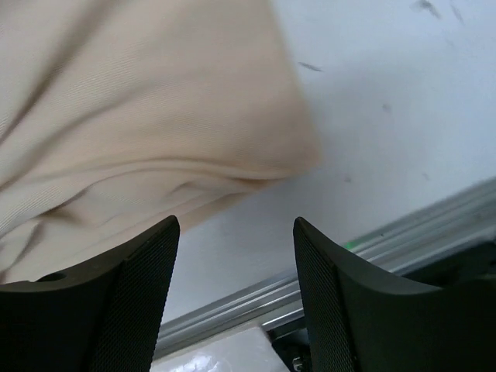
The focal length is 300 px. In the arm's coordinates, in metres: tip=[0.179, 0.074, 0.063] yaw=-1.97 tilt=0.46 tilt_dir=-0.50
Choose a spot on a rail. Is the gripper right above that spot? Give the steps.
Rail: pixel (285, 293)
Spot straight below the gripper: (234, 181)
Error right in the picture ≈ 0.040 m
Error up in the picture ≈ -0.100 m
Picture right, in the arm's axes = (cos(yaw), sin(yaw)) = (cos(-1.97), sin(-1.97)) = (-0.389, -0.921)
Picture up, in the arm's axes = (-sin(yaw), cos(yaw)) = (0.921, -0.389)
Move = error right × picture right + error up × picture up = 0.040 × (-0.389, -0.921) + (-0.100) × (0.921, -0.389) = (-0.108, 0.002) m
Target = tip + move = (0.179, 0.074) + (-0.108, 0.002) = (0.071, 0.076) m
Length of the move = √((-0.108)² + 0.002²) = 0.108 m
Lined up (within 0.02 m)? 0.108 ≥ 0.02, so no
